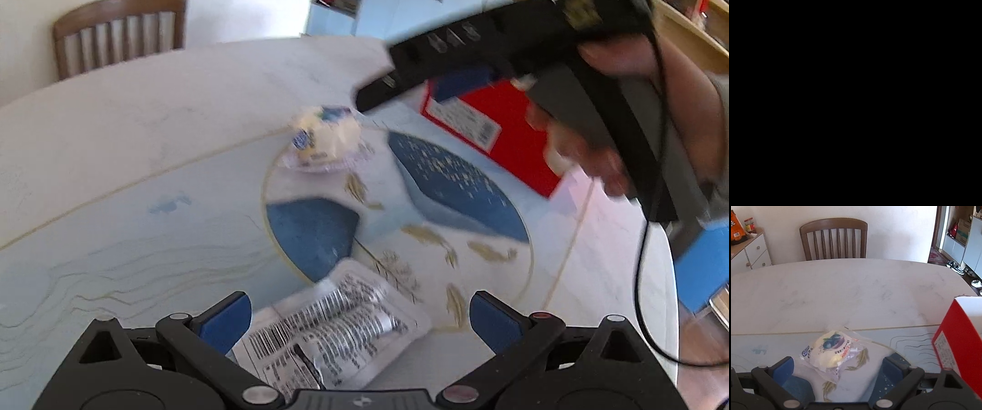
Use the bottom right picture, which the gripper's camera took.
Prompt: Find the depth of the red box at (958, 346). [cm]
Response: 19.2cm

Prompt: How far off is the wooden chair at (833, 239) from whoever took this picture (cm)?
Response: 102.9cm

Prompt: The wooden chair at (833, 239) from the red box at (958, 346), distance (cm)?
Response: 104.0cm

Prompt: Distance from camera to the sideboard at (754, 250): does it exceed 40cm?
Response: yes

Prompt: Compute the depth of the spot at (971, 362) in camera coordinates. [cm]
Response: 15.9cm

